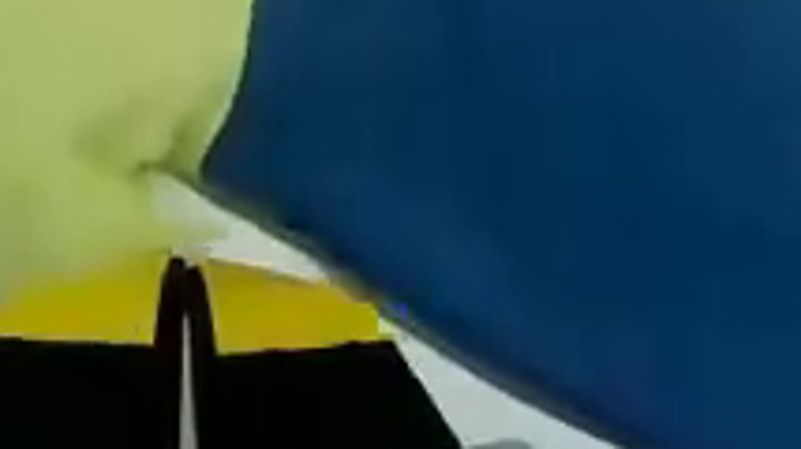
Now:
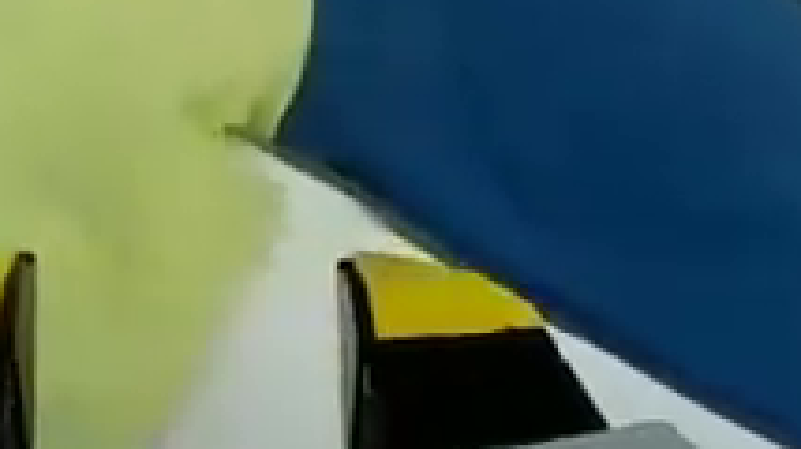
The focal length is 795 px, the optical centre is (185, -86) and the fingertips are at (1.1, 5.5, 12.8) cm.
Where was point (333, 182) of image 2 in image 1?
[277, 207]
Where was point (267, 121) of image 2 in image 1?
[200, 128]
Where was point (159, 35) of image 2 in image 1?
[59, 19]
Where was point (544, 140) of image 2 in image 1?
[551, 153]
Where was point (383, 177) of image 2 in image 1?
[339, 201]
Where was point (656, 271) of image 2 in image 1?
[674, 326]
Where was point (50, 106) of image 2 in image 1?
out of view
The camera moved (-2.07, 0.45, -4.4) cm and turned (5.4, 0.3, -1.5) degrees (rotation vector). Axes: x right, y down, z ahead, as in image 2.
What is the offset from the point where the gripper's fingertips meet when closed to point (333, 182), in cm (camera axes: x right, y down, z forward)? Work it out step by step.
In image 1: (277, 207)
Lens distortion: large, but it mostly cancels out here
With the camera's turn undone = (277, 207) rotated by (-5.4, -0.3, 1.5) degrees = (267, 298)
Shift in y = 298 - 182 = 116 px
Pixels from centre = 298 - (-86) = 384 px
Depth = (focal length * move down - pixels from centre * move ahead) / shift = (795 * 0.45 - 384 * (-4.4)) / 116 = (357.75 - (-1689.6)) / 116 = 2047.35 / 116 = 17.6 cm
Right of the camera ≈ 3.5 cm
Down from the camera ≈ 6.3 cm
Offset = (right, down, depth) - fingertips = (3.5, 6.3, 17.6) - (1.1, 5.5, 12.8) = (2.4, 0.8, 4.8) cm
Between the fingers? no
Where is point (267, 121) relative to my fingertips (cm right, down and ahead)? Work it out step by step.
In image 1: (200, 128)
Lens distortion: small
With the camera's turn undone = (200, 128) rotated by (-5.4, -0.3, 1.5) degrees = (189, 211)
Shift in y = 211 - 121 = 90 px
Pixels from centre = 211 - (-86) = 297 px
Depth = (focal length * move down - pixels from centre * move ahead) / shift = (795 * 0.45 - 297 * (-4.4)) / 90 = (357.75 - (-1306.8)) / 90 = 1664.55 / 90 = 18.5 cm
Right of the camera ≈ 2.0 cm
Down from the camera ≈ 5.0 cm
Offset = (right, down, depth) - fingertips = (2.0, 5.0, 18.5) - (1.1, 5.5, 12.8) = (0.9, -0.5, 5.7) cm
Between the fingers? no
